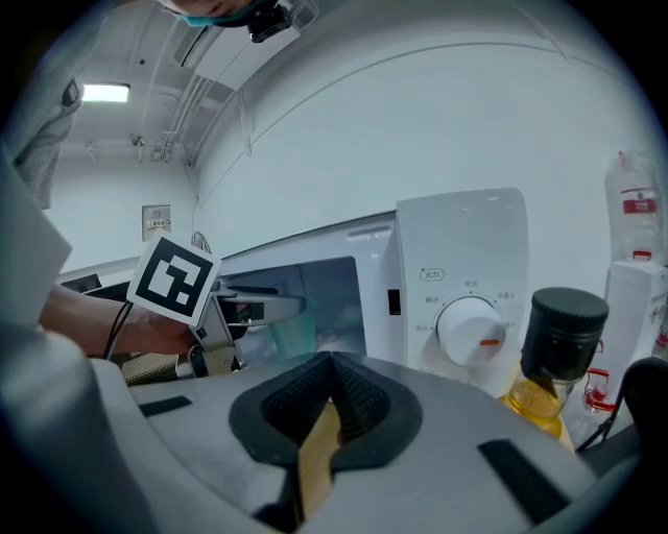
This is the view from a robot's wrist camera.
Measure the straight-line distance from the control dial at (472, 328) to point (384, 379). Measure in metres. 0.055 m
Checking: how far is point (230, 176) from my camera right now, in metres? 1.335 m
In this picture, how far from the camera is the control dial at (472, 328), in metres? 0.067 m
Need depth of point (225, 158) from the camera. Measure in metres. 1.342 m
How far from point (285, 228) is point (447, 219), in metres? 1.091 m
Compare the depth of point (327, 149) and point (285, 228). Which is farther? point (285, 228)
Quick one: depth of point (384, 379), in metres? 0.070 m
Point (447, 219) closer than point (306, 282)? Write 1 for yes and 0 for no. 1
